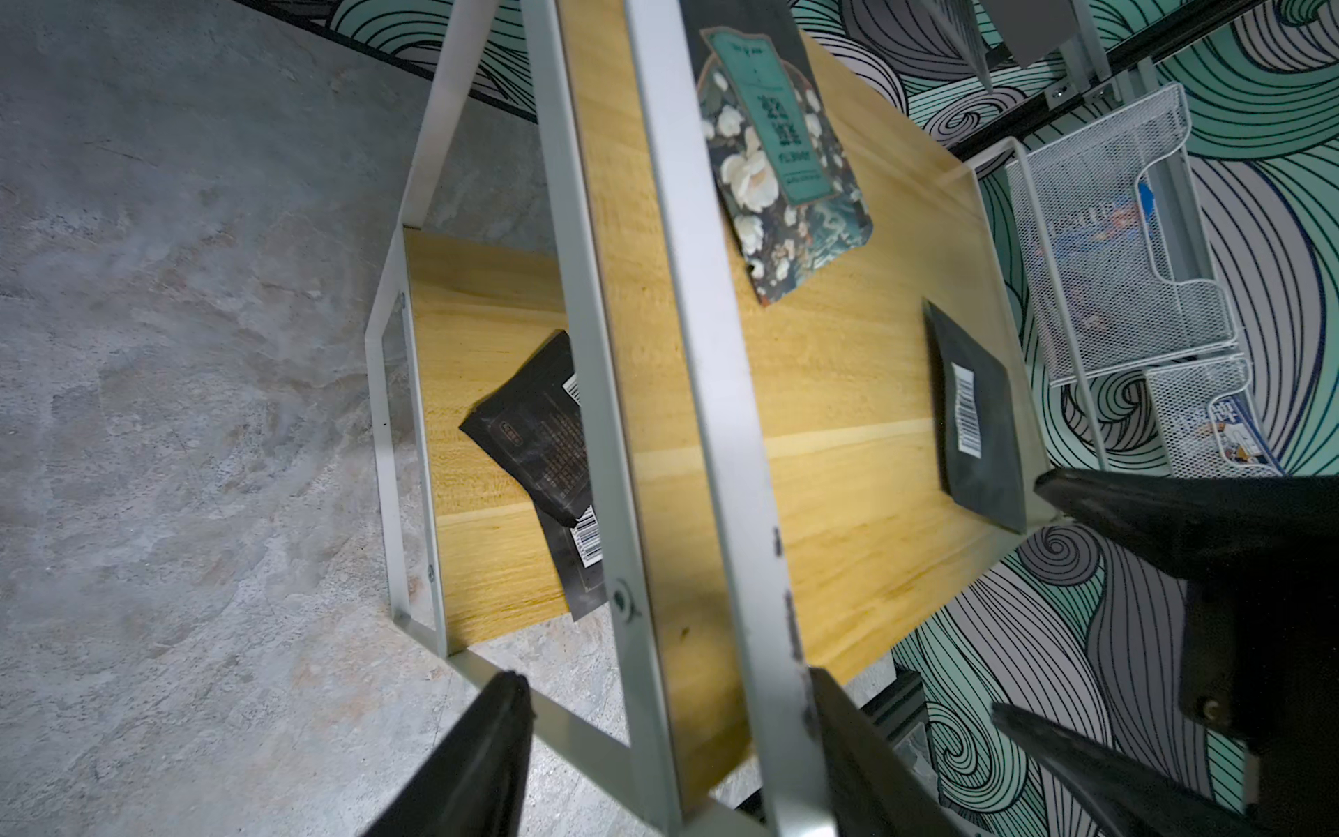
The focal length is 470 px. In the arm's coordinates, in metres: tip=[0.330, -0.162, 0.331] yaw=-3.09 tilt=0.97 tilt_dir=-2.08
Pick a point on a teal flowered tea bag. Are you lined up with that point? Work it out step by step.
Teal flowered tea bag: pixel (779, 165)
Spot straight below the gripper: (661, 692)
Gap right in the picture ~ 0.024 m
Gap up in the picture ~ 0.123 m
Picture right, in the arm's axes = (cos(yaw), sin(yaw)) = (cos(-3.09), sin(-3.09)) = (-0.999, -0.052)
Picture up, in the arm's axes = (-sin(yaw), cos(yaw)) = (0.052, -0.999)
Move = gap right * picture right + gap up * picture up = 0.024 * (-0.999, -0.052) + 0.123 * (0.052, -0.999) = (-0.018, -0.124) m
New position = tip + move = (0.330, -0.162) + (-0.018, -0.124) = (0.312, -0.286) m
Distance to move = sqrt((-0.018)**2 + (-0.124)**2) = 0.125 m
Lined up (within 0.02 m)? 0.125 >= 0.02, so no
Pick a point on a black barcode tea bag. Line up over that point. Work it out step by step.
Black barcode tea bag: pixel (974, 413)
Spot straight below the gripper: (661, 692)
Gap right in the picture ~ 0.169 m
Gap up in the picture ~ 0.087 m
Picture right, in the arm's axes = (cos(yaw), sin(yaw)) = (cos(-3.09), sin(-3.09)) = (-0.999, -0.052)
Picture up, in the arm's axes = (-sin(yaw), cos(yaw)) = (0.052, -0.999)
Move = gap right * picture right + gap up * picture up = 0.169 * (-0.999, -0.052) + 0.087 * (0.052, -0.999) = (-0.164, -0.096) m
New position = tip + move = (0.330, -0.162) + (-0.164, -0.096) = (0.166, -0.258) m
Distance to move = sqrt((-0.164)**2 + (-0.096)**2) = 0.190 m
Lined up before moving (within 0.02 m)? 0.190 >= 0.02, so no
